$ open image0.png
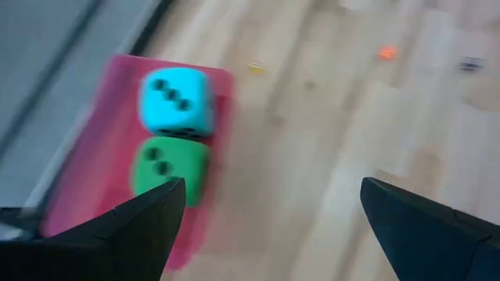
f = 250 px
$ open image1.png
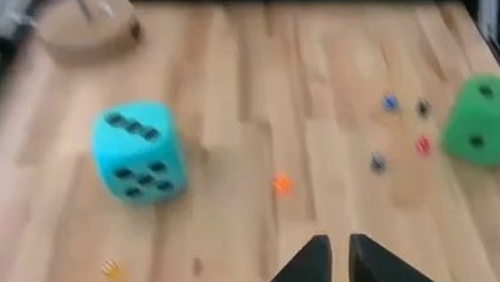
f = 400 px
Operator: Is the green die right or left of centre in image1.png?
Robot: right
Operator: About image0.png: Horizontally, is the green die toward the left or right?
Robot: left
